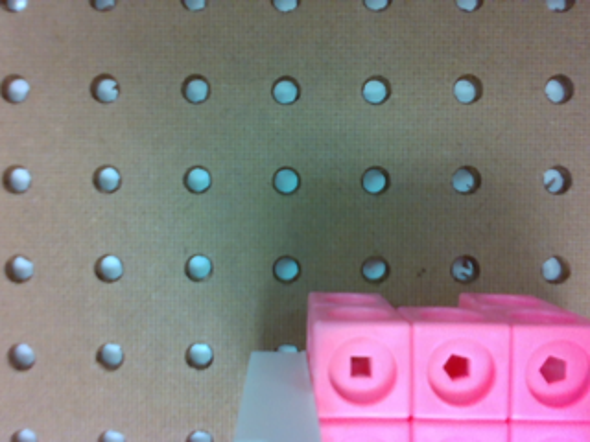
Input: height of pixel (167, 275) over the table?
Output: 0.0 centimeters.
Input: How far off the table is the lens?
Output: 16.0 centimeters.
